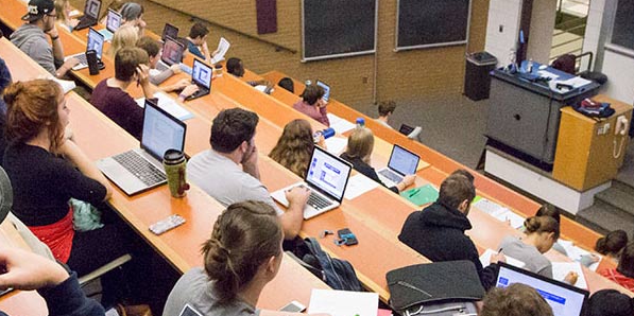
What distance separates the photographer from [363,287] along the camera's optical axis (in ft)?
10.8

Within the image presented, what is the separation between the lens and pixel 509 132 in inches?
329

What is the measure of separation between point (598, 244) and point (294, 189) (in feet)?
10.7

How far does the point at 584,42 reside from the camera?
368 inches

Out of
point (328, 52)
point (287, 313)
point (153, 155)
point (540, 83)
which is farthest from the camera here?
point (328, 52)

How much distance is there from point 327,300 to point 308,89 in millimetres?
4274

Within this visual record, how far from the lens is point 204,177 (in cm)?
364

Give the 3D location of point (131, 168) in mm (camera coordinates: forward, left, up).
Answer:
(3633, 965, -51)

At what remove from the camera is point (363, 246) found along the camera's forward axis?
3.60 m

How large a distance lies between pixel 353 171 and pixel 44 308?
2.88 meters

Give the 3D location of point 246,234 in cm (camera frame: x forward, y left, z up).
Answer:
(212, 21, -23)

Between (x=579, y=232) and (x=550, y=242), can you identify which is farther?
(x=579, y=232)

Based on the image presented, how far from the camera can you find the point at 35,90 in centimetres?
299

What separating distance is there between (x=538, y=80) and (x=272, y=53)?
3.91 m

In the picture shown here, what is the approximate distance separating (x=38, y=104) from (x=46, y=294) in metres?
1.54

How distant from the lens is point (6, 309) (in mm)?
2253

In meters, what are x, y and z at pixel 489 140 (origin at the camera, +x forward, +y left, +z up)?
(8.77, -2.16, 0.22)

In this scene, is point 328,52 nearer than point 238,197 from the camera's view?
No

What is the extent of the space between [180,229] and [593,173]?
578 centimetres

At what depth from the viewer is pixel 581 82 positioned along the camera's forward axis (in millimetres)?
7849

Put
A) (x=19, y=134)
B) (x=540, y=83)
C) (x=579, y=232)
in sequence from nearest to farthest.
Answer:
(x=19, y=134)
(x=579, y=232)
(x=540, y=83)

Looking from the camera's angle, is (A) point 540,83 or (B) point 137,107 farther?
(A) point 540,83

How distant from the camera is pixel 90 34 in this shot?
6.40m
